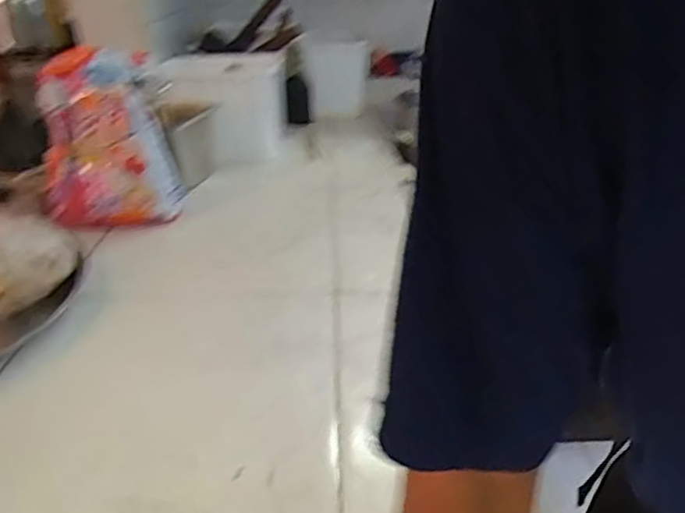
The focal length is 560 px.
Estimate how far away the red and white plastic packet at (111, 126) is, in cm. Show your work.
Endpoints: (109, 50), (109, 227)
Real size ≈ 30.6 cm
Apparent size = 227 − 50 = 177 px
Depth = focal length × real size ÷ apparent size = 560 × 30.6 ÷ 177 = 96.8 cm
